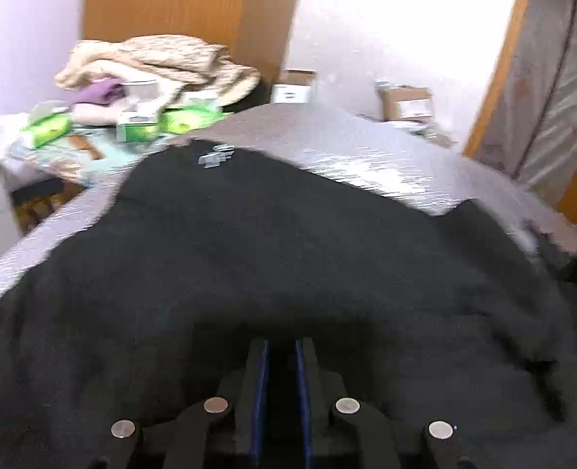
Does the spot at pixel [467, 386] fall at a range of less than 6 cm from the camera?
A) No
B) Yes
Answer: A) No
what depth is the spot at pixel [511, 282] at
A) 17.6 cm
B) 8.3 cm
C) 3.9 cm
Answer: A) 17.6 cm
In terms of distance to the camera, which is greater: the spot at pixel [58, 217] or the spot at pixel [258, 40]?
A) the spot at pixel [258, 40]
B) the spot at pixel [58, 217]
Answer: A) the spot at pixel [258, 40]
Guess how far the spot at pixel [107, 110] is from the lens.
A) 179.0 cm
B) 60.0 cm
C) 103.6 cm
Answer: B) 60.0 cm
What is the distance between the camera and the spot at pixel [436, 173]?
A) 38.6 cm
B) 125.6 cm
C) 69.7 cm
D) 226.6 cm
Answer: A) 38.6 cm
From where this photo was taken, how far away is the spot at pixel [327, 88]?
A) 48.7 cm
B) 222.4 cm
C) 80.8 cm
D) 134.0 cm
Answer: D) 134.0 cm
